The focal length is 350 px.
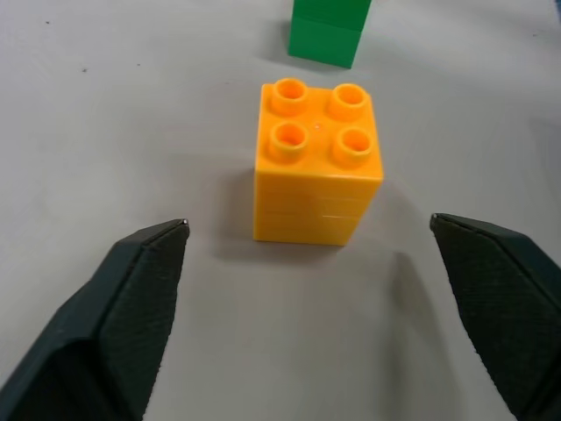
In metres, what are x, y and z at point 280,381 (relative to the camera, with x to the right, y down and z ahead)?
(0.000, 0.045, 0.090)

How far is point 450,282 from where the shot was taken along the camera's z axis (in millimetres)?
89

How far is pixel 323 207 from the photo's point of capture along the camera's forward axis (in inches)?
3.74

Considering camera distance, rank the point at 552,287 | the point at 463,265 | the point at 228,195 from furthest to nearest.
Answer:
the point at 228,195 > the point at 463,265 > the point at 552,287

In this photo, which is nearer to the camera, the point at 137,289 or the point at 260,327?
the point at 137,289

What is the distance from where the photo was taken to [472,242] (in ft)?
0.262

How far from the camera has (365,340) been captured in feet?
0.322

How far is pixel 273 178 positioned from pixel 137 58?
10.9cm

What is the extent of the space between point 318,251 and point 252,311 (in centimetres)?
2.9

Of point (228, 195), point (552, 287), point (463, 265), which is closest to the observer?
point (552, 287)

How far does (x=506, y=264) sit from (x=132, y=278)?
7.3 cm

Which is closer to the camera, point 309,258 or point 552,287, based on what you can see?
point 552,287

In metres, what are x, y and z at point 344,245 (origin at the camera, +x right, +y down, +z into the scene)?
(0.021, 0.011, 0.112)

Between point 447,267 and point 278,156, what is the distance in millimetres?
53

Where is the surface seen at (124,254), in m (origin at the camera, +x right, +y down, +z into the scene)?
(-0.031, 0.009, 0.069)

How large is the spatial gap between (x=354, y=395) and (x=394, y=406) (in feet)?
0.035

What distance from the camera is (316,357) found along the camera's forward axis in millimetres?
95

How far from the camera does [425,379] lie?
0.307 ft

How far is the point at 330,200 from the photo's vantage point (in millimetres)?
93

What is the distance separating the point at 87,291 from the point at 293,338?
56mm

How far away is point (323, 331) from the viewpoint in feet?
0.323

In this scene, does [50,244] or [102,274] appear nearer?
[102,274]

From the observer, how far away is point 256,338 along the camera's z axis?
3.75 inches
